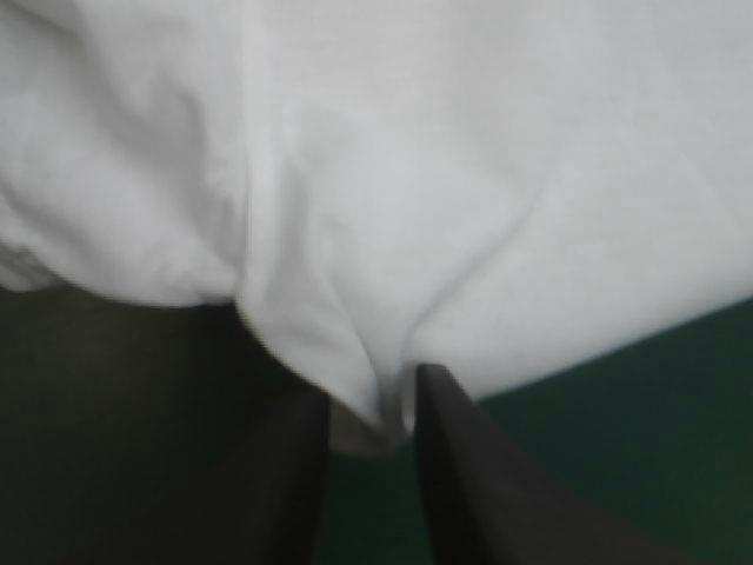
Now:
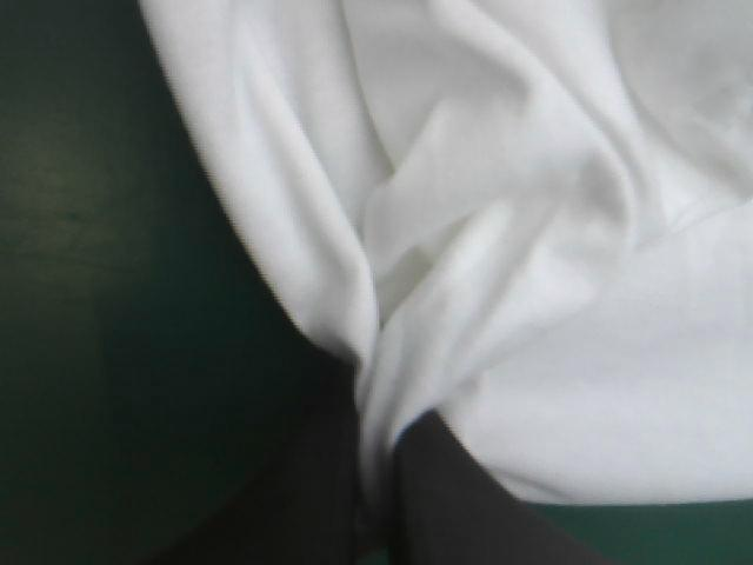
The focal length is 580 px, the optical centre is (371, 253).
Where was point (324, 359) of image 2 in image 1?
moved
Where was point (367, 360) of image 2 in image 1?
moved
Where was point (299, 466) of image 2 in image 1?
on the gripper
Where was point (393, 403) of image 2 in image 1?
moved
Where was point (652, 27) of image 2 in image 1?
out of view
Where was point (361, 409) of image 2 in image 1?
on the gripper
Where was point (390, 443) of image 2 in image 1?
on the gripper
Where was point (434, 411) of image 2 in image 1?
on the gripper
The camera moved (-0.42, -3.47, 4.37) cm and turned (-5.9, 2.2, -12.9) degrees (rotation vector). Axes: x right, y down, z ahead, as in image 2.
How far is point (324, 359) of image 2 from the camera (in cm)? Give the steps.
Same point in image 1: it moved, so can't triangulate
Estimated depth: about 11.5 cm
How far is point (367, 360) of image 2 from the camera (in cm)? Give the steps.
Same point in image 1: it moved, so can't triangulate
Estimated depth: about 10.7 cm
